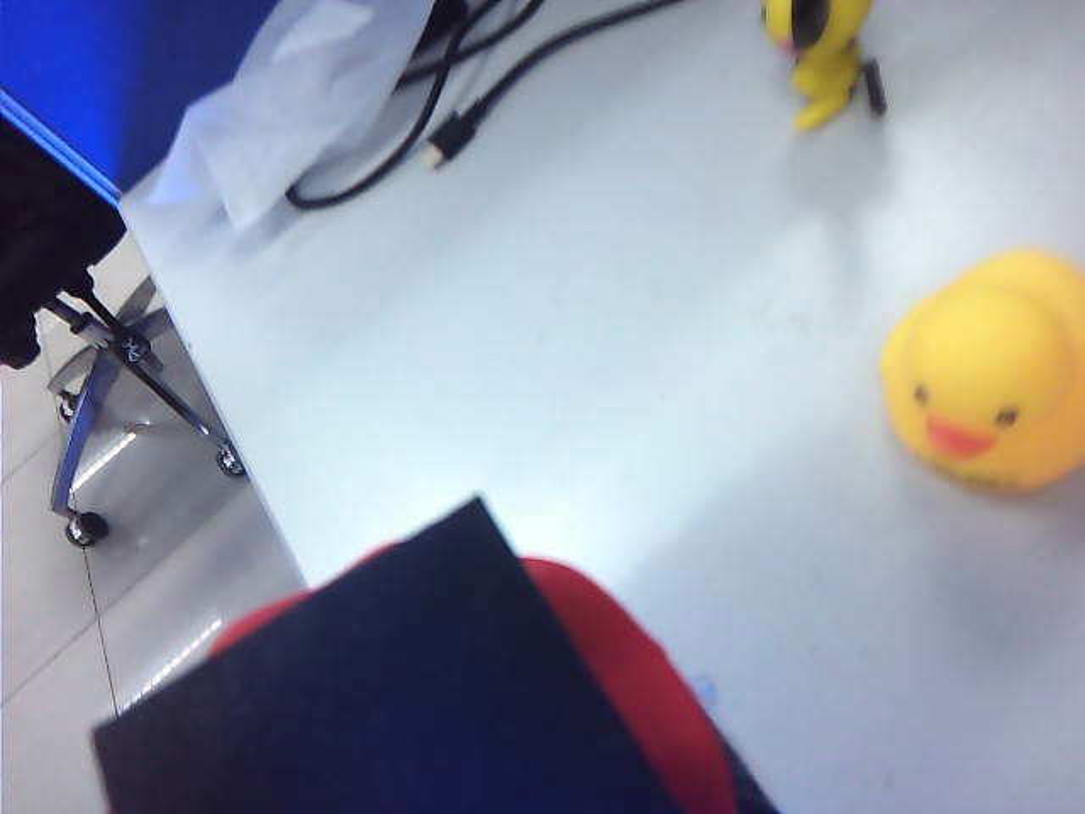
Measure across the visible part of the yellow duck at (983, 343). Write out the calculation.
Actual size: about 4.5 cm
Edge pixels: (983, 263), (983, 485)
Size in the image = 485 - 263 = 222 px
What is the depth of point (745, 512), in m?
0.182
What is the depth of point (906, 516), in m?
0.166
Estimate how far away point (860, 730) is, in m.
0.149
